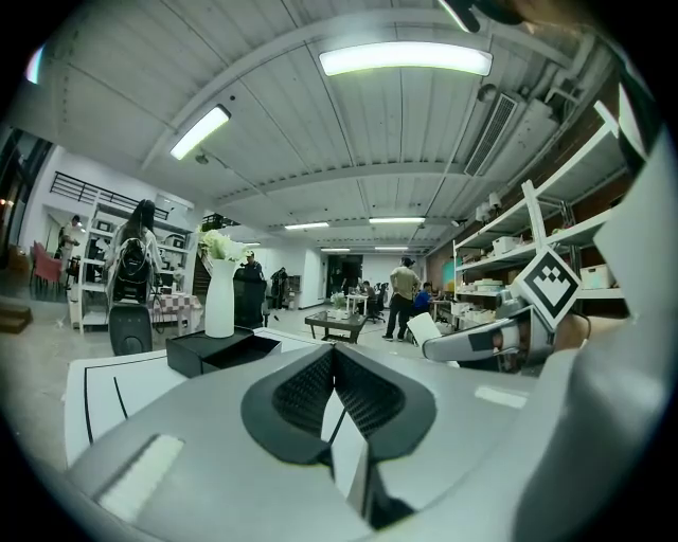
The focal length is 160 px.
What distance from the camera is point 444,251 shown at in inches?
173.57

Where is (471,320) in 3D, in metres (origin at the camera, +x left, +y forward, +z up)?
(-1.988, 1.821, -0.758)

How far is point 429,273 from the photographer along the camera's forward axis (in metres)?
4.949

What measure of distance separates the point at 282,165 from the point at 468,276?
441.0 centimetres

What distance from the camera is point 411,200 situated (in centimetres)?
310.9

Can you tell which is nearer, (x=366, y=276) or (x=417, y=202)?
(x=417, y=202)

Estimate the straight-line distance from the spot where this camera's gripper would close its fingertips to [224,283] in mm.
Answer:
466

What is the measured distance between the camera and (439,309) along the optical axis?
12.879ft

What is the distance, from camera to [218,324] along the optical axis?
39.7 centimetres

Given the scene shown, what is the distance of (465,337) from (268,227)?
5.526 metres

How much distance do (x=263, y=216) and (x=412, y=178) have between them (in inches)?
155.47

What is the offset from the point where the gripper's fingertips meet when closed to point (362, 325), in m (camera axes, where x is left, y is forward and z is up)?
(-0.297, 1.527, -0.565)

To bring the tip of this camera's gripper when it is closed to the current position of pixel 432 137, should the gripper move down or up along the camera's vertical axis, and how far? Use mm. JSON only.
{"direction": "up", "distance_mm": 1716}

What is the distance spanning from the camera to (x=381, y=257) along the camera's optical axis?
499.1 centimetres

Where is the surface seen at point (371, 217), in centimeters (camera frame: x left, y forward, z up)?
(-80.7, 334.5, 110.6)

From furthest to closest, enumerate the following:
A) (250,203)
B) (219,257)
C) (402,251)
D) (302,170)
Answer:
(402,251) > (250,203) > (302,170) > (219,257)

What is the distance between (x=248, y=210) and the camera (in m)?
3.891

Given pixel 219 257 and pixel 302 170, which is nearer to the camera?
pixel 219 257

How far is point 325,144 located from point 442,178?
1.792 m

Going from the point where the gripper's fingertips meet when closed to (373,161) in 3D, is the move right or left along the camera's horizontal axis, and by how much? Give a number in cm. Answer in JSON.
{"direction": "right", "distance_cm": 59.0}

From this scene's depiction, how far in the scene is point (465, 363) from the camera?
0.134 metres

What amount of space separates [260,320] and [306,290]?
3182 mm

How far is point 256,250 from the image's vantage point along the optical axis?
547.0 cm

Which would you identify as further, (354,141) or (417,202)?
(417,202)

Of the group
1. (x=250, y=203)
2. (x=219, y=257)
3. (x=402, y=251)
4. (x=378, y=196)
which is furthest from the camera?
(x=402, y=251)

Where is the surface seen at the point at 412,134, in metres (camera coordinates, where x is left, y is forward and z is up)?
(-0.982, 1.532, 1.673)

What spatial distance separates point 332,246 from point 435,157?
3850 mm
